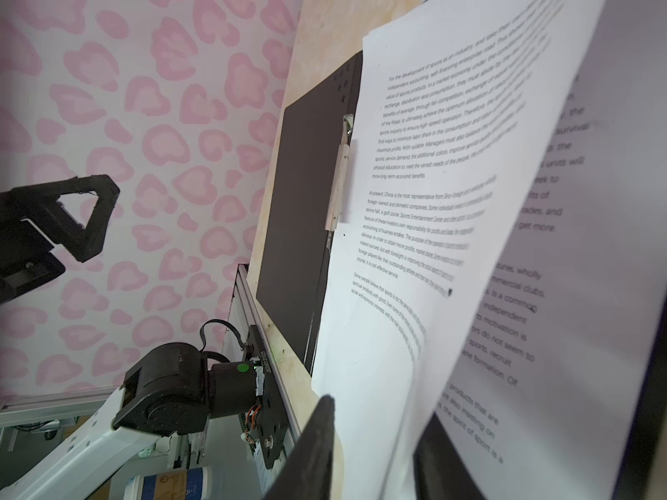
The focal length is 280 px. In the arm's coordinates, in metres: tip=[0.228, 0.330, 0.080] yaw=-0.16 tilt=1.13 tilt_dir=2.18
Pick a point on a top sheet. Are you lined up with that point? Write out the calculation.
Top sheet: pixel (427, 217)
Where the gripper would land if lowered straight down: (485, 385)
Error right in the picture: about -0.027 m
Error up in the picture: about 0.086 m
Picture right, in the arm's axes = (cos(yaw), sin(yaw)) = (cos(-0.16), sin(-0.16)) = (0.987, -0.159)
Picture up, in the arm's axes = (-sin(yaw), cos(yaw)) = (0.159, 0.987)
Move = error right * picture right + error up * picture up = -0.027 * (0.987, -0.159) + 0.086 * (0.159, 0.987) = (-0.013, 0.089) m
New position = tip + move = (0.228, 0.330) + (-0.013, 0.089) = (0.215, 0.419) m
Length of the move = sqrt((-0.013)^2 + 0.089^2) = 0.090 m
Lined up (within 0.02 m)? 0.090 >= 0.02, so no
